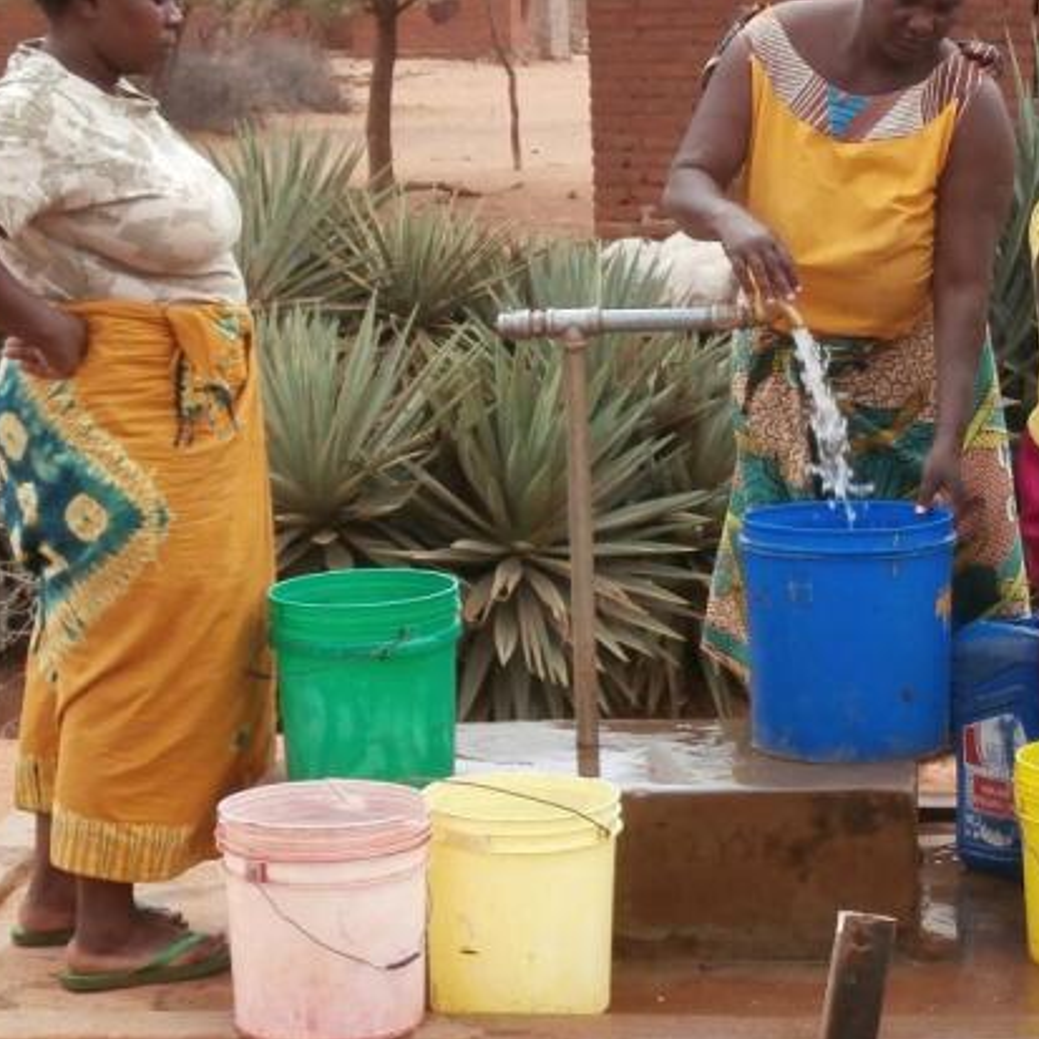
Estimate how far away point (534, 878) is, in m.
3.682
